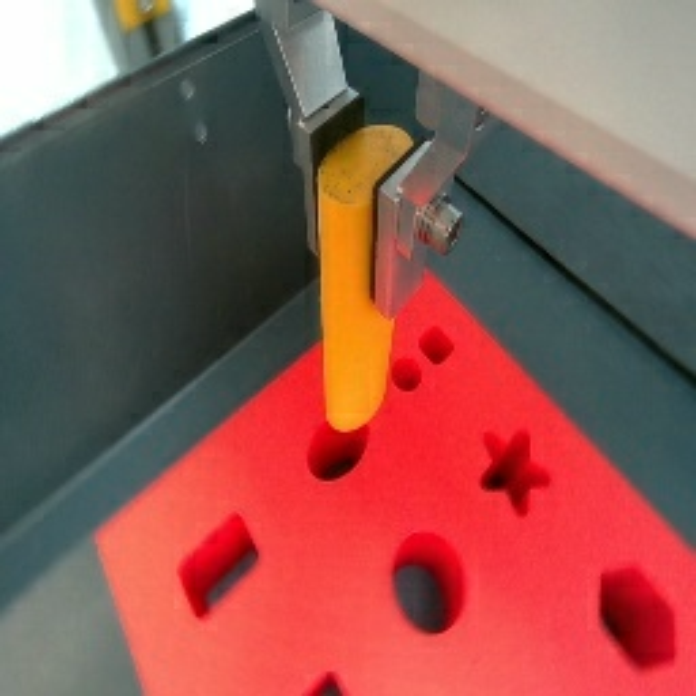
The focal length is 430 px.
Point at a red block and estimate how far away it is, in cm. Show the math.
Position in the image: (468, 479)
Edges: (153, 486), (629, 486)
Span in the image = 629 - 153 = 476 px
True span ≈ 25.0 cm
Distance from the camera = focal length × true span / span in the image = 430 × 25.0 / 476 = 22.6 cm
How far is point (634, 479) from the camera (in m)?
0.273
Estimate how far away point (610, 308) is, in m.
0.330
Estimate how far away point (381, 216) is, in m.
0.117
